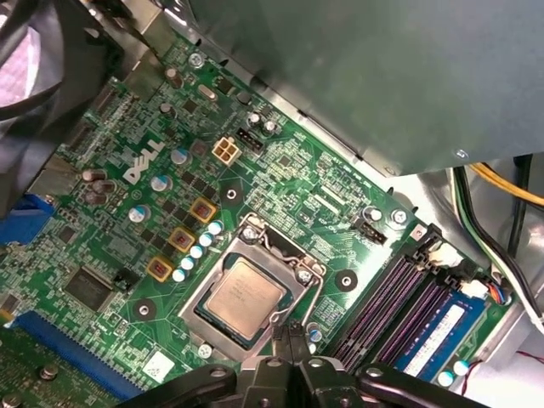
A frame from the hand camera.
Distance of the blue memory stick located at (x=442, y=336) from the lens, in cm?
~17.2 cm
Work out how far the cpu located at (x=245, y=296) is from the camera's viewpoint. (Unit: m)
~0.170 m
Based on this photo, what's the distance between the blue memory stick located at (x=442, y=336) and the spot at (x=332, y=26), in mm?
~157 mm
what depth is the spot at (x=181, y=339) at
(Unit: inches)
~6.8 in
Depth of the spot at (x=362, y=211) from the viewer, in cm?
~17.7 cm
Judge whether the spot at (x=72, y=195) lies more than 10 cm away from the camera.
Yes
